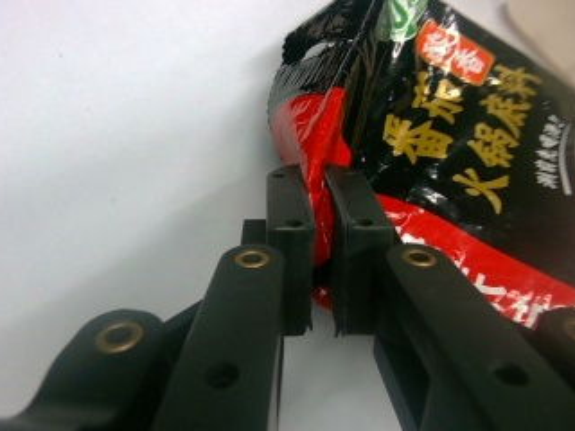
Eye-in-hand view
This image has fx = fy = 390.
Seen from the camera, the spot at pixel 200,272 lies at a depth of 11.7 centimeters.
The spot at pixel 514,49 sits 16.5 centimeters from the camera.
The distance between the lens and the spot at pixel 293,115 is 10.9 centimeters.
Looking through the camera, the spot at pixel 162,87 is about 13.9 centimeters away.
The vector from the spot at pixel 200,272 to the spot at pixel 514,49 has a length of 15.9 centimeters.
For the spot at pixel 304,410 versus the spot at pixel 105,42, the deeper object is the spot at pixel 105,42.
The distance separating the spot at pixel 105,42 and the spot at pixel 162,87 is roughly 2.7 centimeters.
